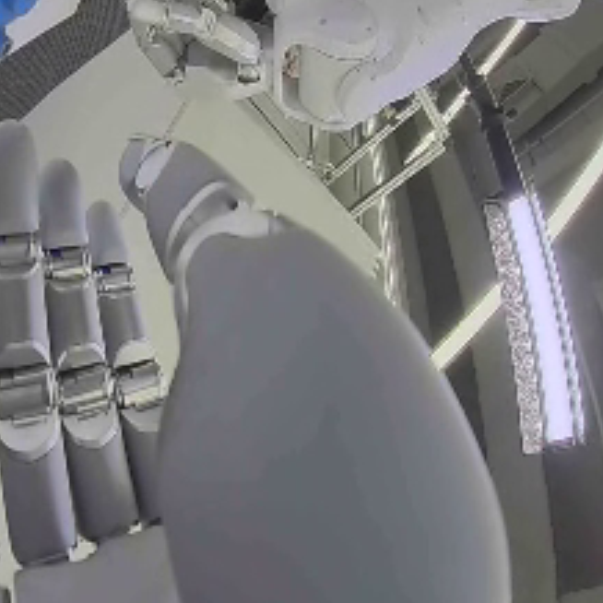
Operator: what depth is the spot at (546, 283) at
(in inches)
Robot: Roughly 25.1 in.
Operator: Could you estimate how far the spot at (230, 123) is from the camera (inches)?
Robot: Roughly 56.2 in.
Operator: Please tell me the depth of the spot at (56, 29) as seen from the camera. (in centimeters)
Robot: Roughly 31.5 cm.
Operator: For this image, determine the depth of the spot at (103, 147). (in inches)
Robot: Roughly 43.0 in.
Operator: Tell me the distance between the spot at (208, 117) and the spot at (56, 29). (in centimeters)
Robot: Roughly 113.6 cm.
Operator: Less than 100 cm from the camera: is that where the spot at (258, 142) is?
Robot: Nope.
